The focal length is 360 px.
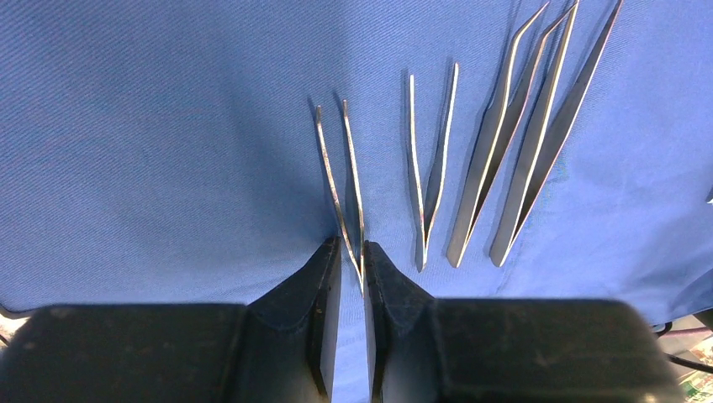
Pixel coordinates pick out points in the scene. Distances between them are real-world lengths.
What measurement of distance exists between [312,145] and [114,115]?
0.053 meters

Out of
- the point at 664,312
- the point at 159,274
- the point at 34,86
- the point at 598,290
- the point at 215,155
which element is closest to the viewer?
the point at 34,86

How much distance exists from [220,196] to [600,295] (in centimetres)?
31.2

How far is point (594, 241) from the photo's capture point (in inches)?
8.82

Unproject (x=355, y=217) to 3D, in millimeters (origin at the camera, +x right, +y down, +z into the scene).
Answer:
(0, 5, 142)

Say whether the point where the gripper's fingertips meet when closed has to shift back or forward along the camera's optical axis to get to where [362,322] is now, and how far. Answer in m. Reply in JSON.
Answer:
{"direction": "forward", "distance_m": 0.048}

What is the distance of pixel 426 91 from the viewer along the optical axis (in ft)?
0.382

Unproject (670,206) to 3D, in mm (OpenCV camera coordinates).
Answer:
(200, 1, 229)

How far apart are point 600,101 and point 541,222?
67 mm

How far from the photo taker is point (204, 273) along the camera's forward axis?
136 millimetres

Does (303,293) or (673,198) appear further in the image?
(673,198)

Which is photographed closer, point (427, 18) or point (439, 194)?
point (427, 18)

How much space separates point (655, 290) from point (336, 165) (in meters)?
0.357

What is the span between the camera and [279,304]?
81mm

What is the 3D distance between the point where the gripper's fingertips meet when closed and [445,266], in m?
0.063

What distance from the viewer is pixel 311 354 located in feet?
0.217

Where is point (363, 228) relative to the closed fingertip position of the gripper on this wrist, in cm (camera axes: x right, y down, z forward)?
(0.5, -0.8, -0.4)

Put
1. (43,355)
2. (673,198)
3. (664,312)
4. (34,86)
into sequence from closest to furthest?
(43,355) < (34,86) < (673,198) < (664,312)

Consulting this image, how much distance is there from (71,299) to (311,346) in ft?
0.354

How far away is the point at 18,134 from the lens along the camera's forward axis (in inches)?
3.43

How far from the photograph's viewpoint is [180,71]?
0.090m

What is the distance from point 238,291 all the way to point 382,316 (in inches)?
3.69

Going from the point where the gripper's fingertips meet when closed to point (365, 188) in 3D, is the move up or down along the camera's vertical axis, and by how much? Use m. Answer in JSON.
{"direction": "up", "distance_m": 0.024}

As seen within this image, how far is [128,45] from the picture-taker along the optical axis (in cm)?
8.3

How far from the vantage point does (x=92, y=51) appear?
81 mm

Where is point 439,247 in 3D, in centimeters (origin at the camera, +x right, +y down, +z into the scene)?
(4.0, 2.1, 17.4)

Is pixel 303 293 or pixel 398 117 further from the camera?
pixel 398 117
